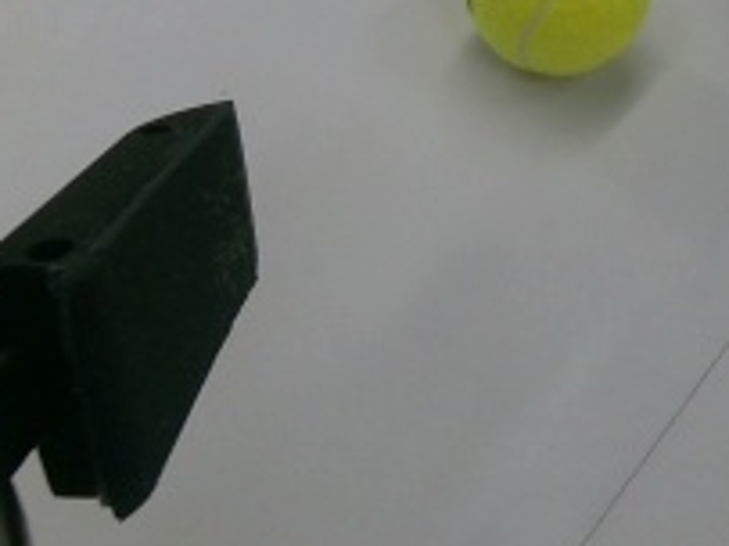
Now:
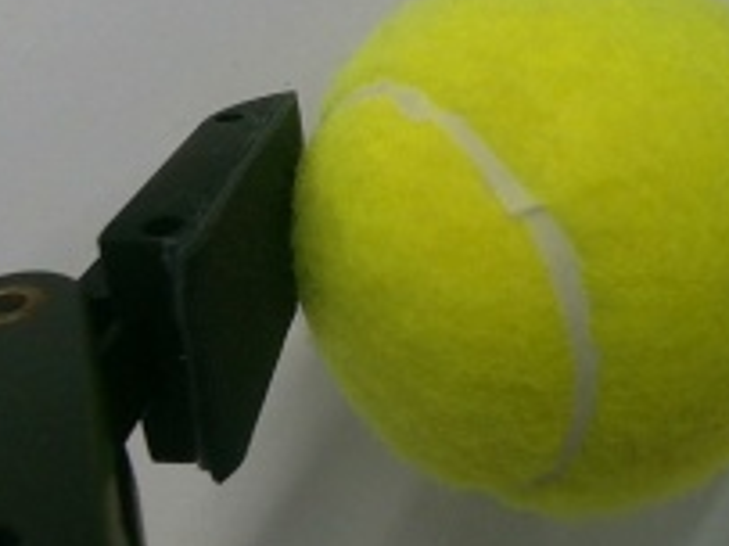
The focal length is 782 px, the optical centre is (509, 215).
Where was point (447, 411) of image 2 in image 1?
[516, 20]
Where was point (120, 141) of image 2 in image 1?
out of view
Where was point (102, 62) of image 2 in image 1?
out of view
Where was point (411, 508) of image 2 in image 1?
[490, 111]
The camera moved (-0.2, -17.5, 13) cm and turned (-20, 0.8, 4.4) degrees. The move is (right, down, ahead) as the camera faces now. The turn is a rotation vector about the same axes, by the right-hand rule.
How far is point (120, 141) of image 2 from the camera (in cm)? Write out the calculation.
Same point in image 1: out of view, so can't triangulate
Estimated depth ≈ 13.6 cm
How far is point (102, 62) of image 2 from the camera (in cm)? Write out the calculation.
Same point in image 1: out of view, so can't triangulate
Estimated depth ≈ 14.0 cm
